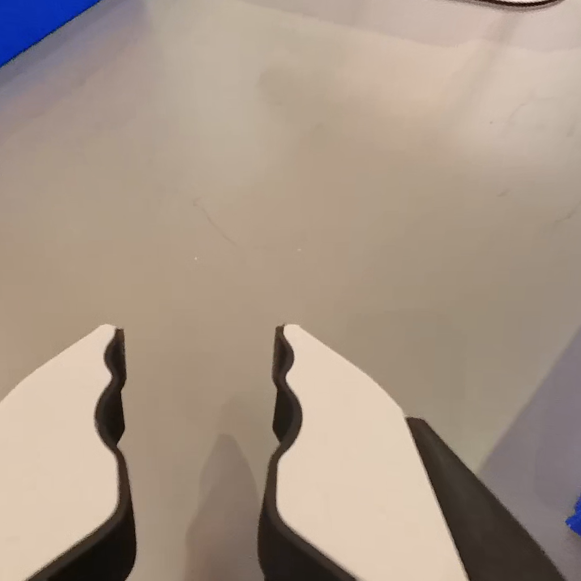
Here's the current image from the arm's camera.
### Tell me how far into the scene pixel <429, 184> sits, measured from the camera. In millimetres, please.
281 millimetres

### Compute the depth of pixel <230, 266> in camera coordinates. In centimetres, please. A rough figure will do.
24 centimetres

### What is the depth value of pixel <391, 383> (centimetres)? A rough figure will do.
20 centimetres

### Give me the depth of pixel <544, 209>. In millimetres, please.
267 millimetres

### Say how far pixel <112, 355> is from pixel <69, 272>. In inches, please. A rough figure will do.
6 inches

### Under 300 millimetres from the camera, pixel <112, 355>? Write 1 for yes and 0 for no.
1

